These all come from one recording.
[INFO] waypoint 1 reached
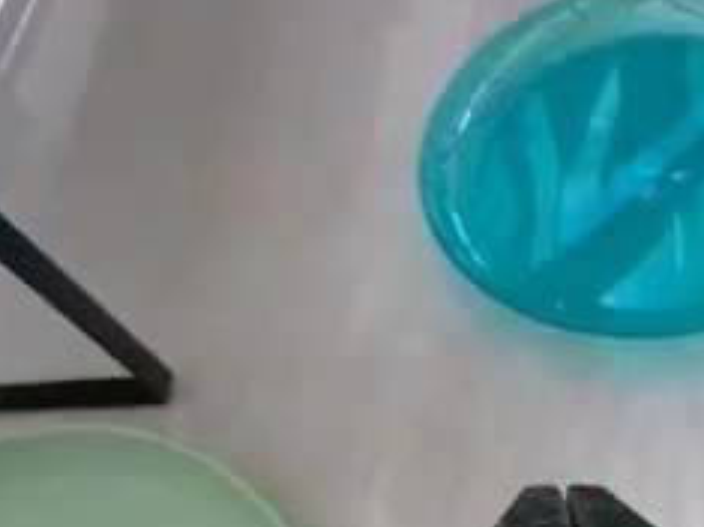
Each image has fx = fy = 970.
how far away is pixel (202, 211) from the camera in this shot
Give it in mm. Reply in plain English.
About 380 mm from the camera.

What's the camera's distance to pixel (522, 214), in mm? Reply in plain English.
329 mm, roughly.

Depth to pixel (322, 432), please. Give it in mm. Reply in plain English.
Close to 306 mm.

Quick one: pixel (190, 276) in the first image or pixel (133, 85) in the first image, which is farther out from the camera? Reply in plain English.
Pixel (133, 85) in the first image is further away.

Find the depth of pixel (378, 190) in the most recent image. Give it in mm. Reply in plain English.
360 mm.

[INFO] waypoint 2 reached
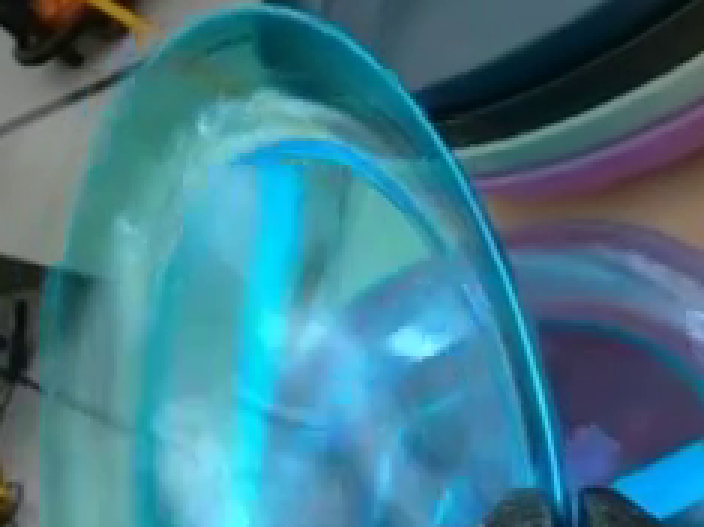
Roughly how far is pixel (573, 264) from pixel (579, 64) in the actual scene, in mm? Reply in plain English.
It comes to 38 mm.

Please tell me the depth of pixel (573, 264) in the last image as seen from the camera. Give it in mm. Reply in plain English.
Maybe 188 mm.

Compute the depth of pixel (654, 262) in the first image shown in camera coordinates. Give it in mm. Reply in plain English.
Approximately 302 mm.

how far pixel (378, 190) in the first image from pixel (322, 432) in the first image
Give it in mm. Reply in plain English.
Best guess: 98 mm.

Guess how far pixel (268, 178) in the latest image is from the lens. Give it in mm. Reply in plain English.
Around 161 mm.

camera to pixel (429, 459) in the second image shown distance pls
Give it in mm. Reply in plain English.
Maybe 138 mm.

